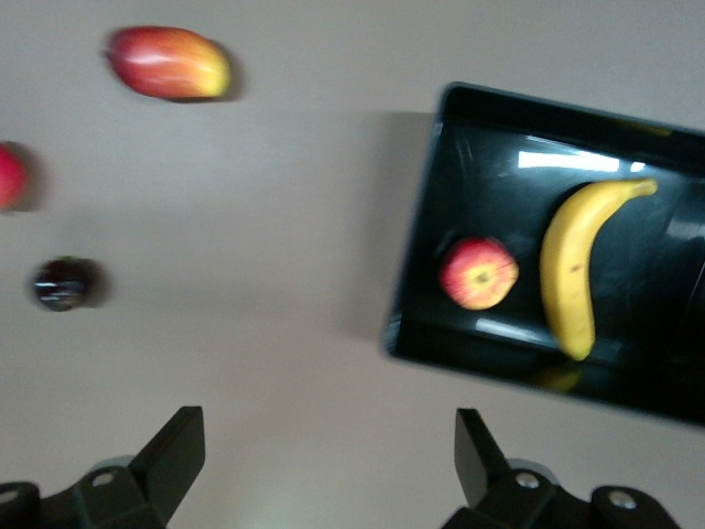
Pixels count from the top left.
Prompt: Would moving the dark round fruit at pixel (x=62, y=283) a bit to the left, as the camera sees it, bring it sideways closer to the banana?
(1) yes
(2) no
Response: 2

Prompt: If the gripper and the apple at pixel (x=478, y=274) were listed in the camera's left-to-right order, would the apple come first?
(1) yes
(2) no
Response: 2

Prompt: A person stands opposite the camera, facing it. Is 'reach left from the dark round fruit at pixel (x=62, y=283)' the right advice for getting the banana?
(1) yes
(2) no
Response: 1

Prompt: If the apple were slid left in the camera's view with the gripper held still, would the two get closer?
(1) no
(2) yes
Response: 2

